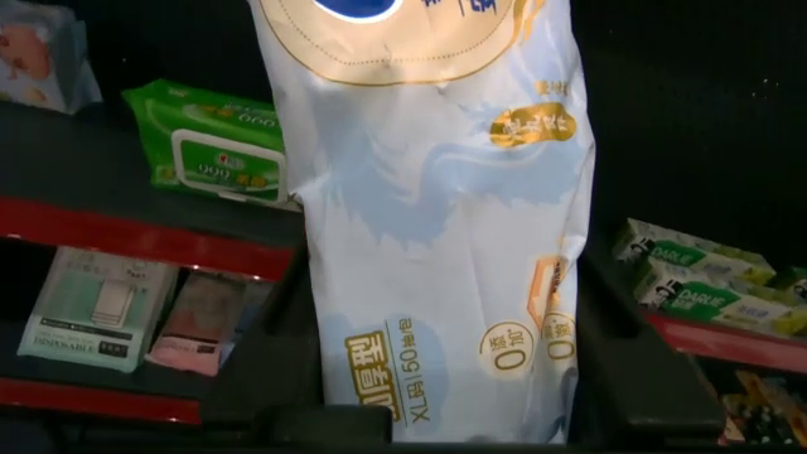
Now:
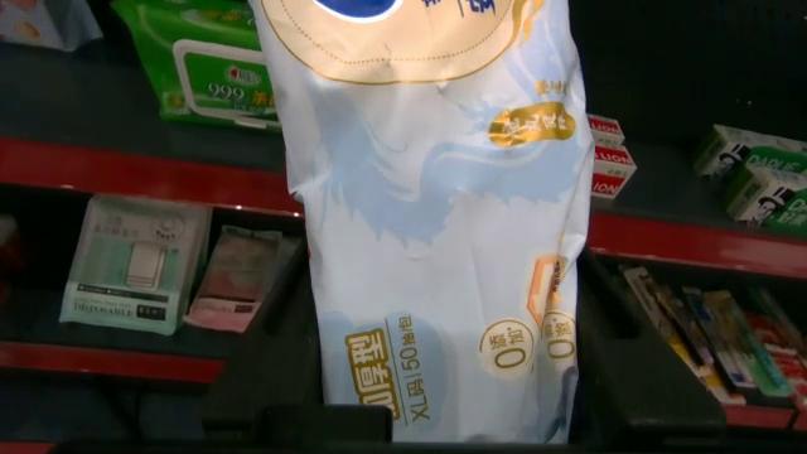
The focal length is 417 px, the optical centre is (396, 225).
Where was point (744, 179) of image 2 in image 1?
[646, 269]
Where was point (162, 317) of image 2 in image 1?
[123, 354]
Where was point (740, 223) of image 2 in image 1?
[642, 306]
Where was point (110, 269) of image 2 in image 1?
[76, 305]
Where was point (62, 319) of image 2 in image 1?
[20, 352]
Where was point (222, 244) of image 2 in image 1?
[190, 284]
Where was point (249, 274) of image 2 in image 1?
[214, 315]
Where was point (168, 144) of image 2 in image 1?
[157, 211]
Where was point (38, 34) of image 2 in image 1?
[45, 99]
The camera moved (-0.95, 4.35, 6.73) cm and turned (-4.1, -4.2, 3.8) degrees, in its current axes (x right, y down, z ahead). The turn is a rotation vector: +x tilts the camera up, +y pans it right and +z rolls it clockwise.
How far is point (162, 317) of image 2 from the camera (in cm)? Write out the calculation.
Match in image 1: (123, 354)
Lens distortion: small
Without the rotation = (123, 354) rotated by (4.1, 4.2, -3.8) degrees = (177, 333)
Disparity in y = 333 − 317 = 16 px
Pixels from centre = 333 − 225 = 108 px
Depth = (focal length × move down − pixels from centre × move ahead) ÷ disparity = (417 × 4.35 − 108 × 6.73) ÷ 16 = (1813.95 − 726.84) ÷ 16 = 1087.11 ÷ 16 = 67.9 cm
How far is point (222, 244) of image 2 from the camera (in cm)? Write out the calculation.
Match in image 1: (190, 284)
Lens distortion: small
Without the rotation = (190, 284) rotated by (4.1, 4.2, -3.8) degrees = (231, 264)
Disparity in y = 264 − 244 = 20 px
Pixels from centre = 264 − 225 = 39 px
Depth = (focal length × move down − pixels from centre × move ahead) ÷ disparity = (417 × 4.35 − 39 × 6.73) ÷ 20 = (1813.95 − 262.47) ÷ 20 = 1551.48 ÷ 20 = 77.6 cm
